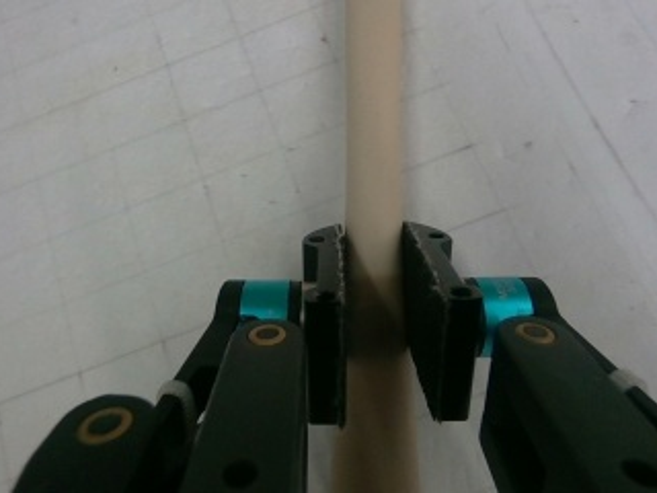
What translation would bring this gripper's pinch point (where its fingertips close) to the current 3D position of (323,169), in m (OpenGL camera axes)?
(-0.009, 0.029, -0.008)

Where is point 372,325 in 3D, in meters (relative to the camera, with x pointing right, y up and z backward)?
(0.008, -0.015, -0.085)

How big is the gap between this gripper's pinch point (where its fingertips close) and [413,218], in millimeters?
21

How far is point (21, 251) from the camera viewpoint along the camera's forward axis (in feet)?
0.408

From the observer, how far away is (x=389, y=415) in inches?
3.24

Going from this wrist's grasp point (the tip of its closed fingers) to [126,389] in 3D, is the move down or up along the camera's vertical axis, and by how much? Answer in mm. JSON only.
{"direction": "down", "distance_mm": 28}

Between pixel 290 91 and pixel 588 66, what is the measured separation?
0.081m

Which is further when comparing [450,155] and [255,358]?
[450,155]

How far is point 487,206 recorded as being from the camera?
11.4cm

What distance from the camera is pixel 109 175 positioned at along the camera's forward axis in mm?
127

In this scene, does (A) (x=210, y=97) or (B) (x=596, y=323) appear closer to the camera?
(B) (x=596, y=323)

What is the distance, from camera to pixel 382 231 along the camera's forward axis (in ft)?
0.287

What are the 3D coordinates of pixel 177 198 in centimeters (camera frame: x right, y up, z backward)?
(-4.2, 1.3, -12.3)

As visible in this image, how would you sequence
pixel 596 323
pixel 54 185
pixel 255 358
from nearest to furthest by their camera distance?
pixel 255 358
pixel 596 323
pixel 54 185

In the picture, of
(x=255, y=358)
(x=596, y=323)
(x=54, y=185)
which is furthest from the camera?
(x=54, y=185)

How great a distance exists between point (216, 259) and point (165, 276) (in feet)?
0.048

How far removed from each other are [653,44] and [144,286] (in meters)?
0.151

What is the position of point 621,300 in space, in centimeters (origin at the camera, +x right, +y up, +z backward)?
(7.0, -1.3, -10.6)

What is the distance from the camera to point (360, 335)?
85mm

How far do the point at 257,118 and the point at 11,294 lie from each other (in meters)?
0.084

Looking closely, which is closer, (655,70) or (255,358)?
(255,358)

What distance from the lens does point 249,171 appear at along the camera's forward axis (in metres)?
0.123

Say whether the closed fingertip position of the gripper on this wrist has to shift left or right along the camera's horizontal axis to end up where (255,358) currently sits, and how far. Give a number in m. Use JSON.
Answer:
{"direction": "left", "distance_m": 0.017}

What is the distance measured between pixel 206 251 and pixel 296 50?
64mm

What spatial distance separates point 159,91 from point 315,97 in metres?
0.047

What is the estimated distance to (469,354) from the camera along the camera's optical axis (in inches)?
2.57

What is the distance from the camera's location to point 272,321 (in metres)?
0.065
